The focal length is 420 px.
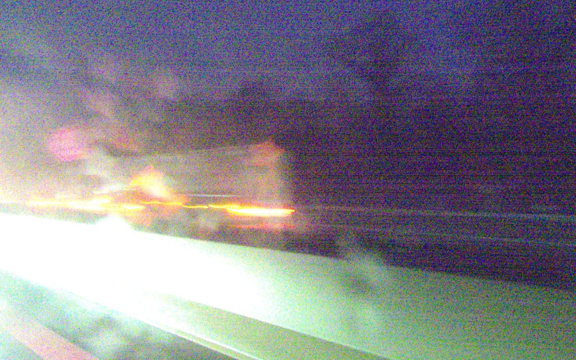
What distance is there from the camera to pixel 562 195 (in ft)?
94.7

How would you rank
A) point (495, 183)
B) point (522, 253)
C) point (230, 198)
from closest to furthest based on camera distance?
point (522, 253) → point (230, 198) → point (495, 183)

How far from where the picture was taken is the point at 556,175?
104 feet

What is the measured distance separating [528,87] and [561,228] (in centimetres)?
2330

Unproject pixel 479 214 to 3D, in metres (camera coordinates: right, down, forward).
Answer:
(12.78, 2.22, 27.51)

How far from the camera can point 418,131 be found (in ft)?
166

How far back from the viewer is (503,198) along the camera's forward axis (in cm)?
3180

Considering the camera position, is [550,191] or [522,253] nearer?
[522,253]

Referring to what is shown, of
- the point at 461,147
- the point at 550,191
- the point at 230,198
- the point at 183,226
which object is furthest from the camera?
the point at 461,147

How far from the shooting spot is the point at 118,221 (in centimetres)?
879

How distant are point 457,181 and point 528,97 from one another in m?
14.9

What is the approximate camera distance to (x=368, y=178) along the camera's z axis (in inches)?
1690

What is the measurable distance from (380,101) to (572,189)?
2501 cm

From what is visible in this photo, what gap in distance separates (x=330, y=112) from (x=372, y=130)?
5.73m

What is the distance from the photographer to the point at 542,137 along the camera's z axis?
2833cm

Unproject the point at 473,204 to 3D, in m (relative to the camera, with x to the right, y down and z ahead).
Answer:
(14.43, 1.87, 32.04)

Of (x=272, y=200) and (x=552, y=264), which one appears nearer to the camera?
(x=552, y=264)

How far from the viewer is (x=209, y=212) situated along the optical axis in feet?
79.2

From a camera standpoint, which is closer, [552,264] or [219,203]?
[552,264]

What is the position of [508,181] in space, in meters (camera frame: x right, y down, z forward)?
(17.87, 0.11, 33.35)

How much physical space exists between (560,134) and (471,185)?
27.3 ft

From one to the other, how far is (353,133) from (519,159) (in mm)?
14867

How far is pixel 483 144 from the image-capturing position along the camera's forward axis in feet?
122
